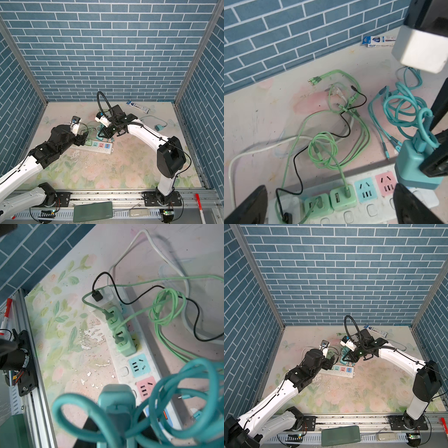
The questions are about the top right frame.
1. lateral offset of the blue socket at pixel column 364, row 187 from the gripper fingers, in centimeters? Use signs: + is left.
-6.9
2. Camera distance of the teal plug at pixel column 410, row 171, in centimeters?
14.8
3. Which way and how far, on each of its three axes, should the hand travel to reach the white strip at pixel column 369, row 210, in centimeters? Count left and down and forward as positive.
-7.4, +17.8, +8.9
4. Along the gripper's pointing direction, would the blue socket at pixel column 364, row 187 lie beyond a 8.2 cm advance? (yes/no)
yes
5. What's the lateral misalignment of the teal plug at pixel column 410, row 171 relative to the jaws, in centimeters? Count left as positive.
-8.4
